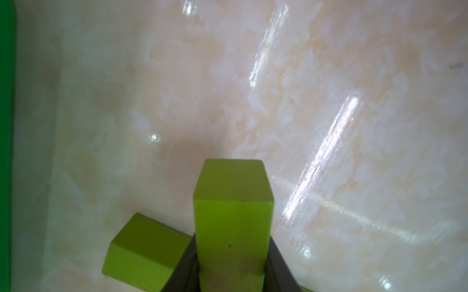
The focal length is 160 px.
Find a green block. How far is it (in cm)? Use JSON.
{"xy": [233, 196], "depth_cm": 6.2}
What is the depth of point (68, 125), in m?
0.121
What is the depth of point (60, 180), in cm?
13.3
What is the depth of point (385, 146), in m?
0.113
